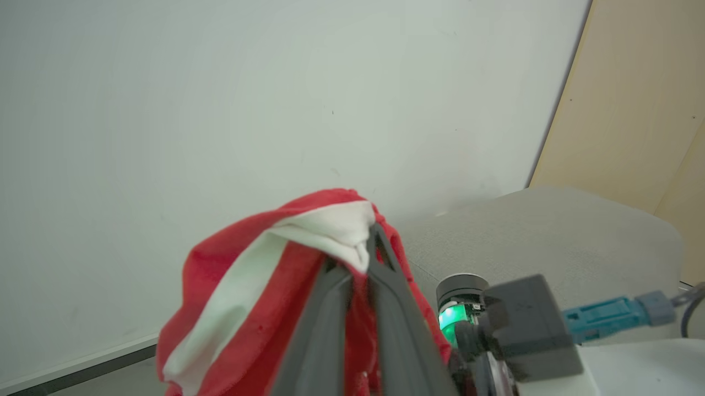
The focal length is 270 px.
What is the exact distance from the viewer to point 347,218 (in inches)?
3.45

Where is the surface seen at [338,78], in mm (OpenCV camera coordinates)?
(-38, -337, 675)

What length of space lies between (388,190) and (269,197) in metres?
0.421

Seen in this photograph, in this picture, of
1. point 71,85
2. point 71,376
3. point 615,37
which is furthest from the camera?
point 615,37

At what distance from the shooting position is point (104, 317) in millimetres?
555

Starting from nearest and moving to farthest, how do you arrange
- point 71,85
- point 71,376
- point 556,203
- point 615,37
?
1. point 71,85
2. point 71,376
3. point 556,203
4. point 615,37

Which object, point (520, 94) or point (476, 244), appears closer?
point (476, 244)

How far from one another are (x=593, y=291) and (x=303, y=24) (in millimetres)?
815

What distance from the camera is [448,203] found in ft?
3.895

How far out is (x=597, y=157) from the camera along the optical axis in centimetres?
125.9

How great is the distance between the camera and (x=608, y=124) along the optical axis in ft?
3.932

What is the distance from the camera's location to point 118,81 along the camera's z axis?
438mm

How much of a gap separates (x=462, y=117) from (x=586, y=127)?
0.757 metres

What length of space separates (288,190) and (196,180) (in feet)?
0.715

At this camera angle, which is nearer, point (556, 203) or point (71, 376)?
point (71, 376)

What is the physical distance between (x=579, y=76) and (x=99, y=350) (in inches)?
79.92

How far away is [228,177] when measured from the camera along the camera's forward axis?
60.9 cm

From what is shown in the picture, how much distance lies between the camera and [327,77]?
0.659 meters

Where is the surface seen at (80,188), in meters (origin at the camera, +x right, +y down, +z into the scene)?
(-0.492, -0.041, 0.458)

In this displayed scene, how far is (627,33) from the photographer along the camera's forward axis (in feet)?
3.506

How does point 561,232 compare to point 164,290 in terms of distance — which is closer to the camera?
point 164,290

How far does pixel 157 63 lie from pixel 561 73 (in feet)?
5.826

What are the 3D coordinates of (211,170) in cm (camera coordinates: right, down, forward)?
(-31.0, -8.8, 58.2)
